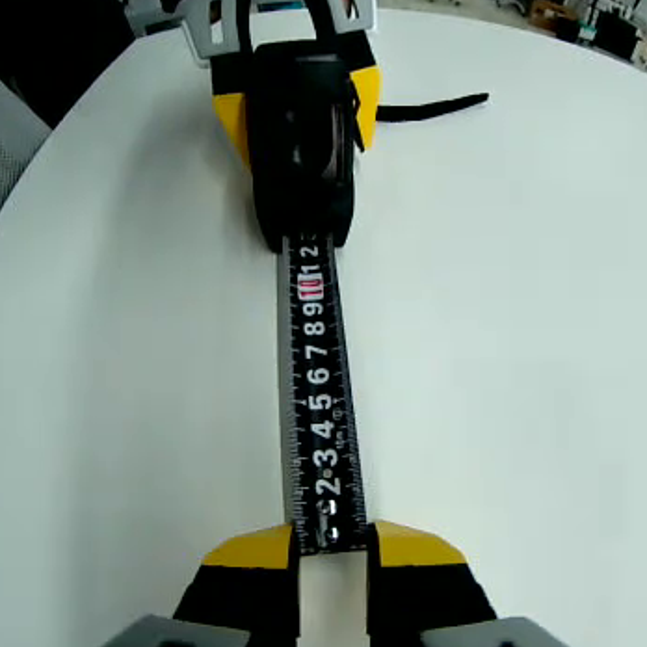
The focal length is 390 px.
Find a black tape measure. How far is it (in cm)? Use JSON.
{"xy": [328, 515], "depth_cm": 11.1}
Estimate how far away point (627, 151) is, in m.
0.262
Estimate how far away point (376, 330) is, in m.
0.163
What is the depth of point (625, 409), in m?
0.146
